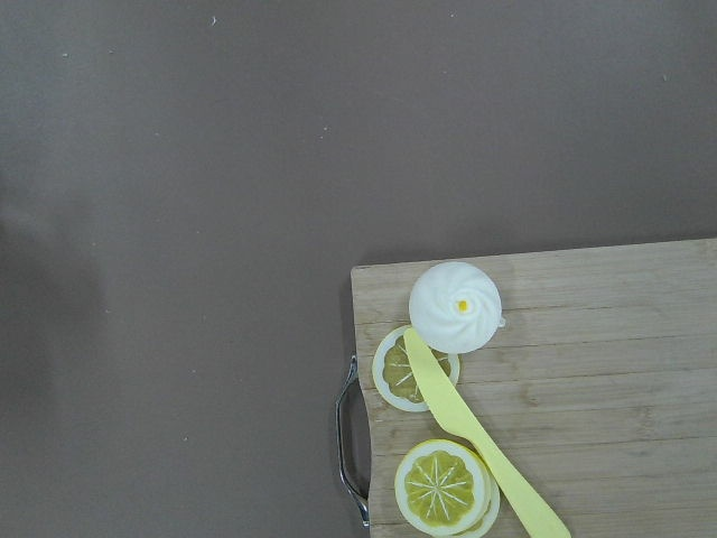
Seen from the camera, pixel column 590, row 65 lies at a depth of 382 mm.
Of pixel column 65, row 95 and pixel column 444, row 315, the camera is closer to pixel column 444, row 315.
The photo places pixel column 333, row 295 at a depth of 374 mm.
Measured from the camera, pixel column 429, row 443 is 334 mm away.
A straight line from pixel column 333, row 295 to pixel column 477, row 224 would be 115 mm long.
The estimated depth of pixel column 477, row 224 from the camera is 374 mm.
